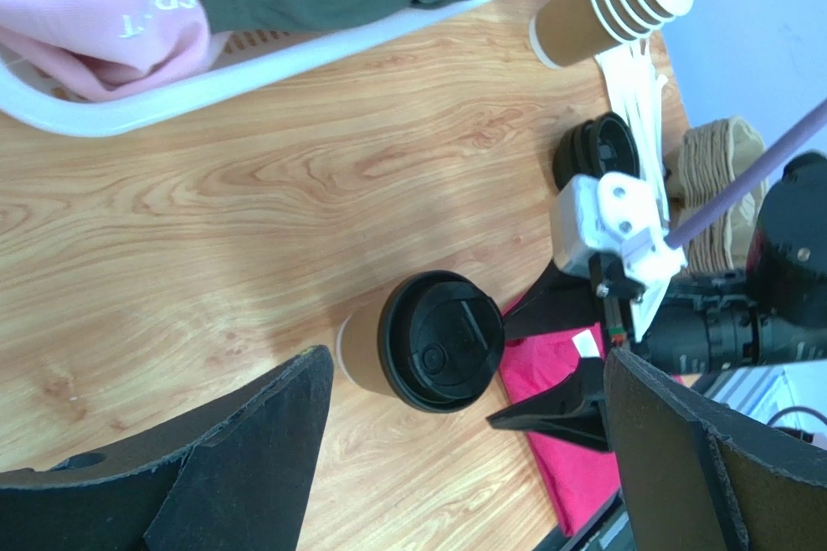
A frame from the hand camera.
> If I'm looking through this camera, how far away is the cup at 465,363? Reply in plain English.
33.2 centimeters or so.
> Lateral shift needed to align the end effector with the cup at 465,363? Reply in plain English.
I'd say 0.3 centimeters to the left.
